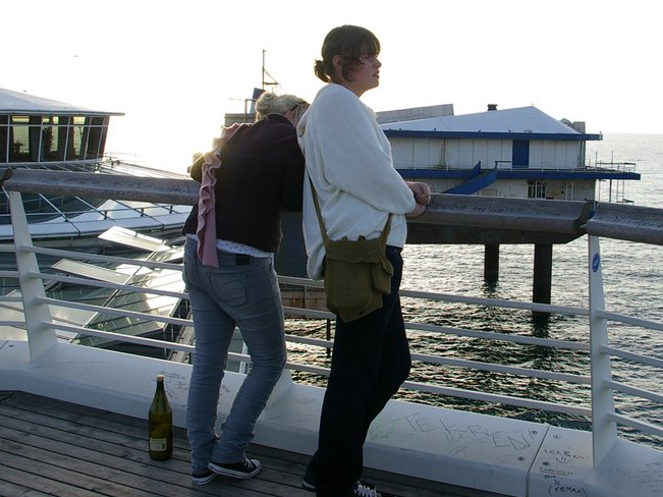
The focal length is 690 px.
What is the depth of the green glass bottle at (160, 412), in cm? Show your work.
Endpoints: (160, 375), (160, 461)
True size ≈ 38.4 cm
Size in pixels = 461 - 375 = 86 px
Distance = focal length * true size / size in pixels = 690 * 38.4 / 86 = 308.1 cm
